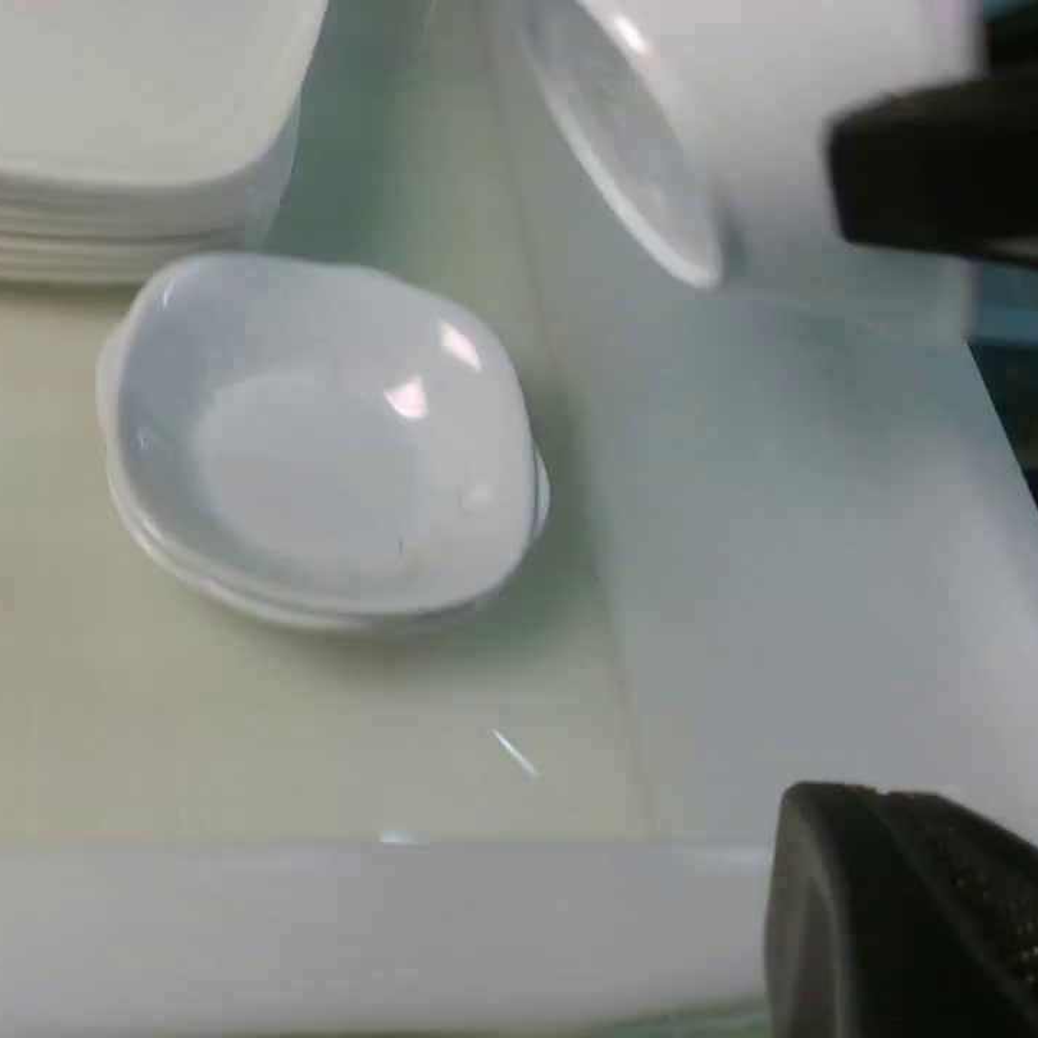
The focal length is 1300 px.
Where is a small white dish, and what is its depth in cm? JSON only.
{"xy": [309, 401], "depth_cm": 39.8}
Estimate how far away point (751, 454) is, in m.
0.361
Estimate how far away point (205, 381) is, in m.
0.387
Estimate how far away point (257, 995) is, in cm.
19.3
